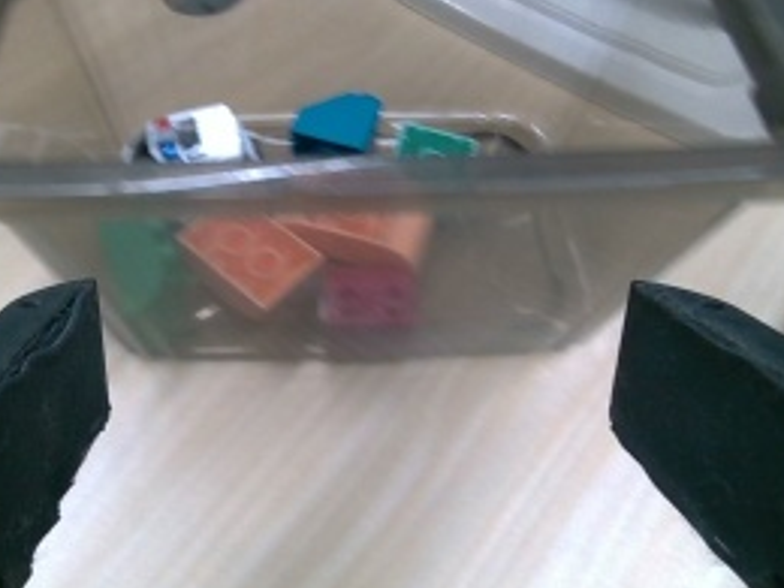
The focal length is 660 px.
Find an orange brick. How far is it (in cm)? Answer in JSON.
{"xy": [378, 239], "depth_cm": 17.6}
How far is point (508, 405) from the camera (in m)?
0.24
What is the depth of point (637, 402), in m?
0.09
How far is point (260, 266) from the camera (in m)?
0.19
